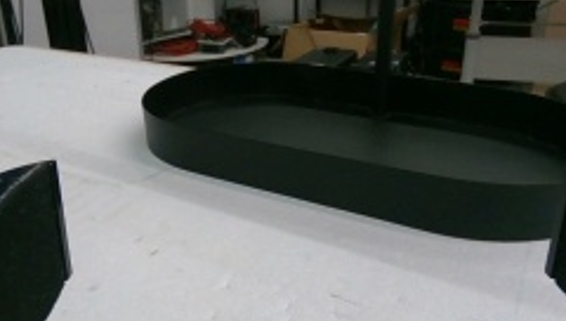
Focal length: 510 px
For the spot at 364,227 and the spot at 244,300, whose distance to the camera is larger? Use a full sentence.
Seen from the camera, of the spot at 364,227 and the spot at 244,300 the further one is the spot at 364,227.
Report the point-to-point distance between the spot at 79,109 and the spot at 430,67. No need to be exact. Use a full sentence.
In the real scene, the spot at 79,109 and the spot at 430,67 are separated by 2.72 meters, point to point.
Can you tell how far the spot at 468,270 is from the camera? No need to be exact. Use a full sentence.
Seen from the camera, the spot at 468,270 lies at a depth of 0.22 meters.
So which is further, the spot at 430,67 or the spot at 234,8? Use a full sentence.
Out of the spot at 430,67 and the spot at 234,8, the one further from the camera is the spot at 234,8.
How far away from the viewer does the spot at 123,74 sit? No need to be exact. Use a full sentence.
From the lens, the spot at 123,74 is about 0.53 meters away.
